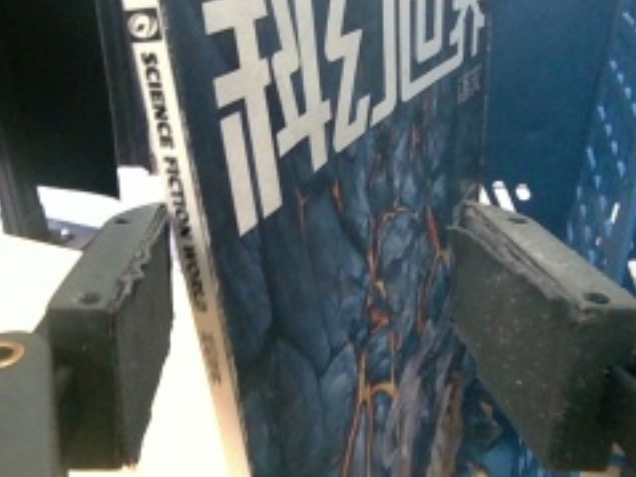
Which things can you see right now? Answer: I can see my two dark gripper jaws, a magazine with a dark blue cover, a bright white surface and some blue perforated material.
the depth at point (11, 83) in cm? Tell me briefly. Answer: I'd say 134.4 cm.
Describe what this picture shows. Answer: A dark blue Science Fiction World magazine with large pale Chinese characters and orange streaks on its cover stands upright between two black gripper jaws.
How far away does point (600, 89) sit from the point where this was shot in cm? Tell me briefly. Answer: 24.2 cm, roughly.
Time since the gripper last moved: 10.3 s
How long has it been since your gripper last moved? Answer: My gripper last moved 10.3 s ago.
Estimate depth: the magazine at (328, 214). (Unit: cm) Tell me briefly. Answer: Maybe 14.1 cm.
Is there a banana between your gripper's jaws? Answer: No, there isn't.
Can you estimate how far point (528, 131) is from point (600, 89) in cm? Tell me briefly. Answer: Close to 3.5 cm.
